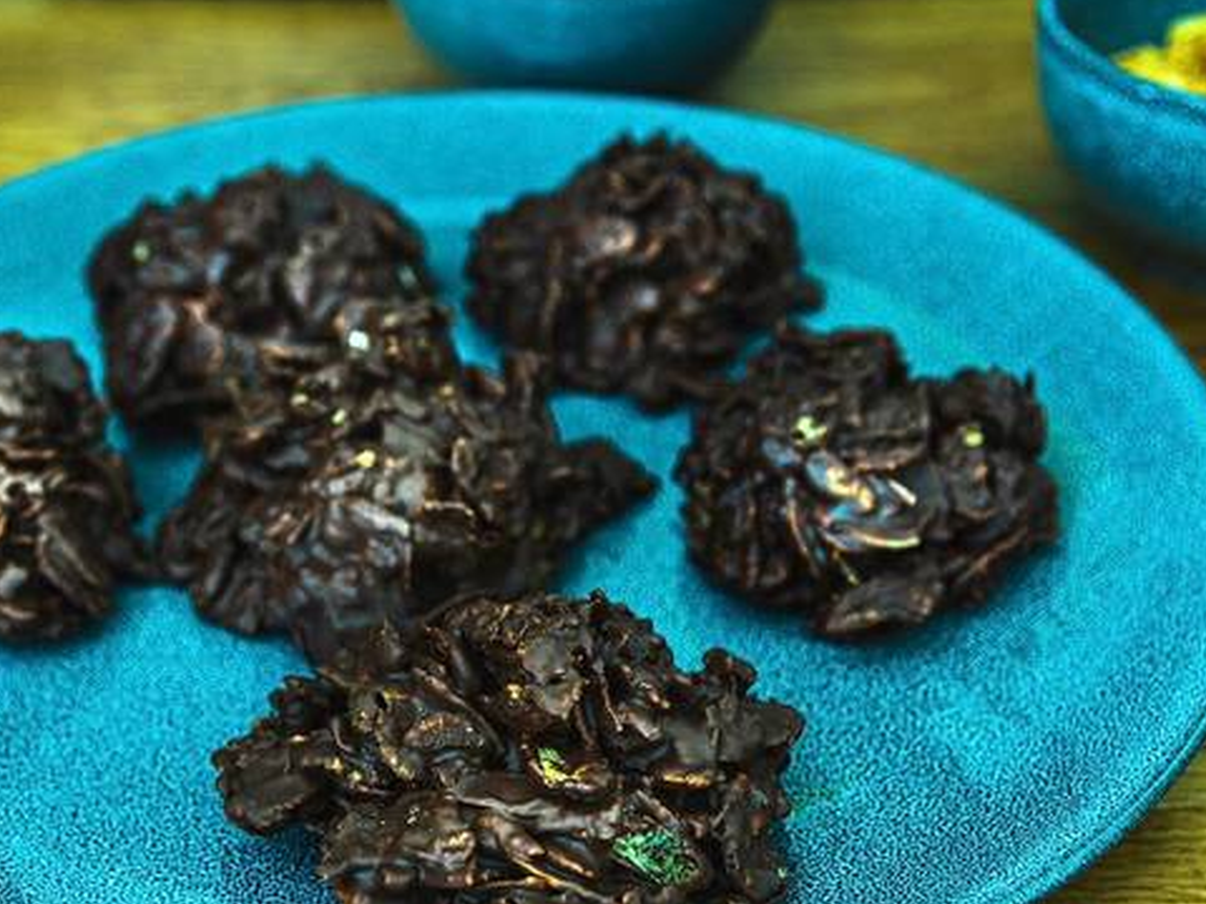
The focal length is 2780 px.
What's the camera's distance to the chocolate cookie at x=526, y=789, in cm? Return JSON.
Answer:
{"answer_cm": 38.7}
